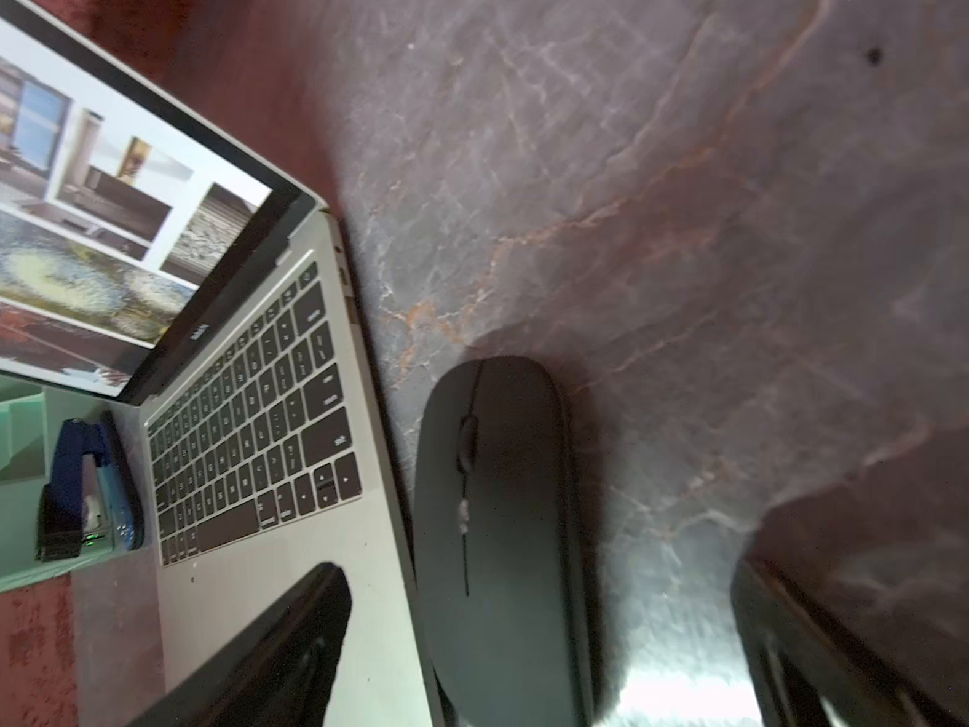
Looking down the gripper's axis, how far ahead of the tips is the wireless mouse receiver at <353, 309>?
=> 0.104m
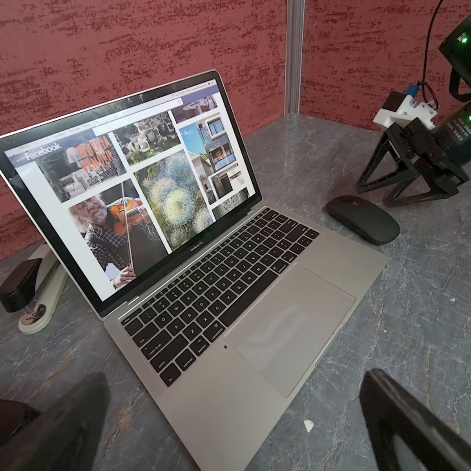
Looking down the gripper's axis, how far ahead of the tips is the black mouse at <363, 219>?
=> 0.300m
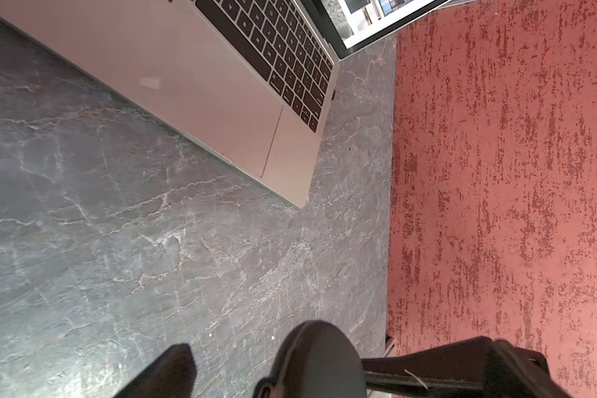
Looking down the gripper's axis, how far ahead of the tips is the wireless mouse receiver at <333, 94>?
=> 0.392m
